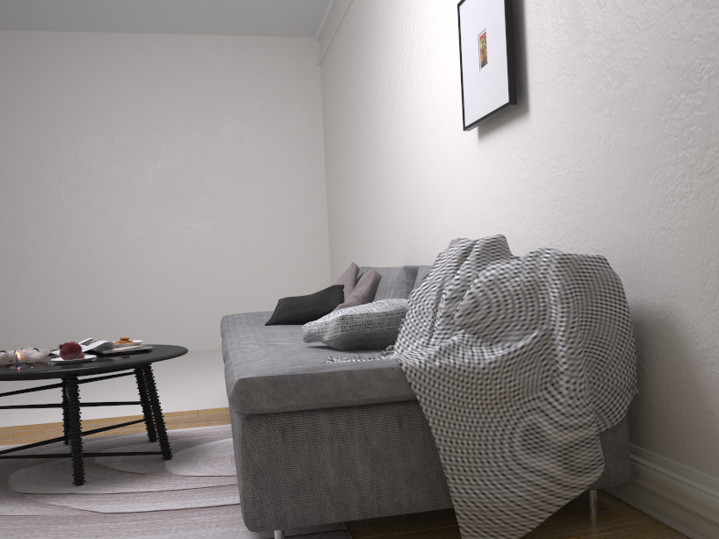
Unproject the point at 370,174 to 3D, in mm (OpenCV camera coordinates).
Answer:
(81, -729, 5959)

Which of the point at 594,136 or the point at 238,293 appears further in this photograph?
the point at 238,293

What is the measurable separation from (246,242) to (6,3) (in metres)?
3.02

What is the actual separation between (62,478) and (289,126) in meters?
5.69

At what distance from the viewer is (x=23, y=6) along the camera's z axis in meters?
7.07

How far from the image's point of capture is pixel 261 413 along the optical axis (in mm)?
1970

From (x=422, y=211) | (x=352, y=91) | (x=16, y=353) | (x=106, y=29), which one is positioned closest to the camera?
(x=16, y=353)

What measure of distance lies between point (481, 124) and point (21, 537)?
7.53 ft

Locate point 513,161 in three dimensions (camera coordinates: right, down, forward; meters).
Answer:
(0.62, -0.43, 3.11)

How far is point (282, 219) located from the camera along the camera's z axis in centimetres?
818

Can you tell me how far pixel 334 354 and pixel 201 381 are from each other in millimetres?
3217

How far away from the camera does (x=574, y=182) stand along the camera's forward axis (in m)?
2.58

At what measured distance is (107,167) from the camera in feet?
25.8

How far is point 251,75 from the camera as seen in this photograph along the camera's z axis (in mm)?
8135

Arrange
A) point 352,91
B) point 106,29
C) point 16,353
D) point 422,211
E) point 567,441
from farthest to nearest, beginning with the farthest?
point 106,29 → point 352,91 → point 422,211 → point 16,353 → point 567,441

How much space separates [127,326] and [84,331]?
15.8 inches

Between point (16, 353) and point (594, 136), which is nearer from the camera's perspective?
point (594, 136)

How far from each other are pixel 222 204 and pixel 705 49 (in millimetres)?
6611

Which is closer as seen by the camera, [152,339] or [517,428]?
[517,428]

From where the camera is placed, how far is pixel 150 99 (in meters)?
7.95

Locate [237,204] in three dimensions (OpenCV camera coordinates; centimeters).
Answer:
(-125, -67, 810)

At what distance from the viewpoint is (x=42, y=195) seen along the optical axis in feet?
25.5

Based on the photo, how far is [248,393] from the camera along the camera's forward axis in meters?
1.91
